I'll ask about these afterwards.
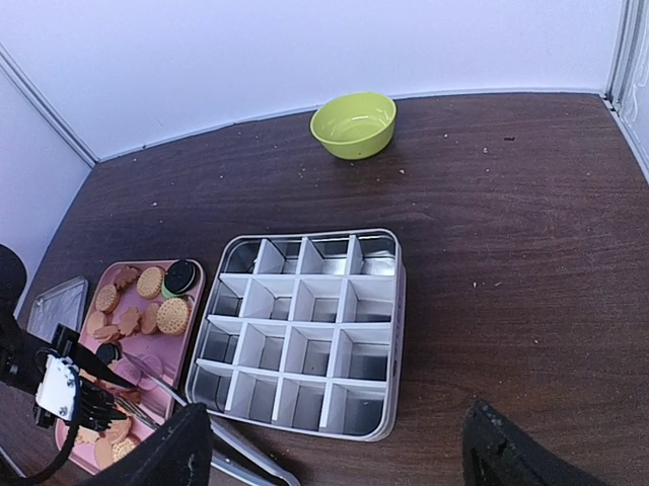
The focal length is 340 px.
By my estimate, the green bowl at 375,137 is 39.2 cm from the camera.
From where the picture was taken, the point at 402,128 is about 46.0 cm away.
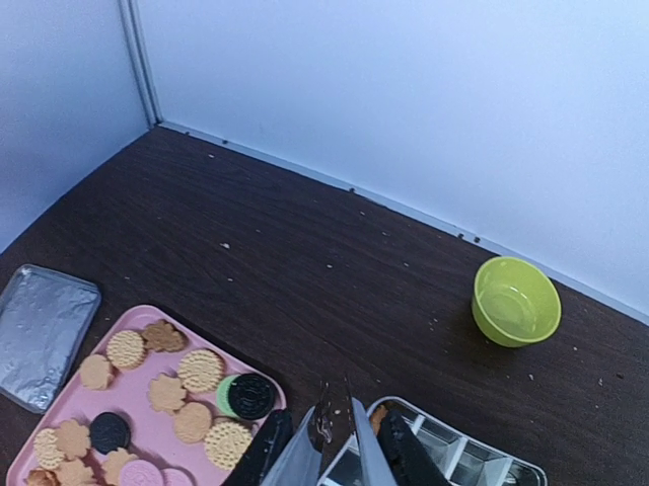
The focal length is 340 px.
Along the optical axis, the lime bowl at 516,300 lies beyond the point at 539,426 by 9.2 cm.
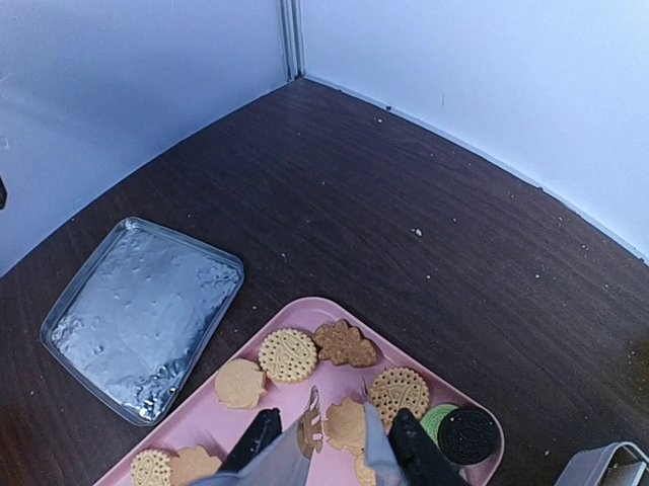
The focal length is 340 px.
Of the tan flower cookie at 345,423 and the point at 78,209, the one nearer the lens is the tan flower cookie at 345,423.
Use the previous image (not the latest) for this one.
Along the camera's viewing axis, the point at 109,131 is 59.1 cm out.
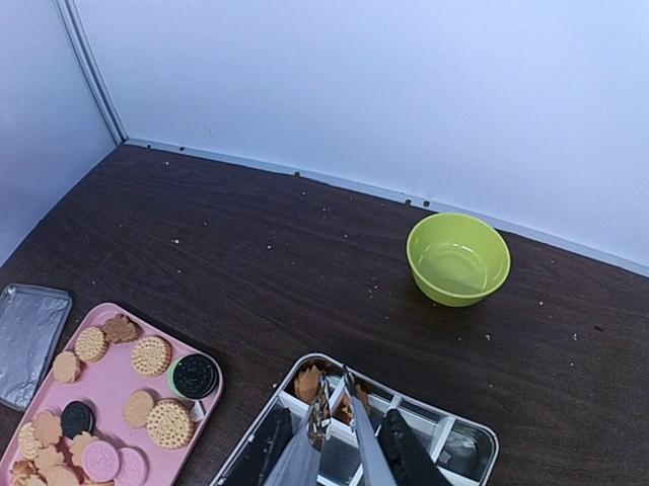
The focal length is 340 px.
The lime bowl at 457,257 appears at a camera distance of 38.2 cm.
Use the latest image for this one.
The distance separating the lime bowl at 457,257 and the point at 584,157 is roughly 20.4 cm.
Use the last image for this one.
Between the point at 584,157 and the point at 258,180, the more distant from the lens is the point at 258,180.
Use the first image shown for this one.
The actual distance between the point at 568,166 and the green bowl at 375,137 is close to 24.5 cm.
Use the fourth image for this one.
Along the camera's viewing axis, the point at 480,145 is 38.7 cm out.
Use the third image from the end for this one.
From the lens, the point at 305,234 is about 45.8 cm away.
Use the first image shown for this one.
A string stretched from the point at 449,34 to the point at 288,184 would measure 32.4 cm.
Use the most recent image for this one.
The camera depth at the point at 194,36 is 43.2 cm.
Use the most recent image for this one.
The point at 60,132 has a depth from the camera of 55.1 cm.
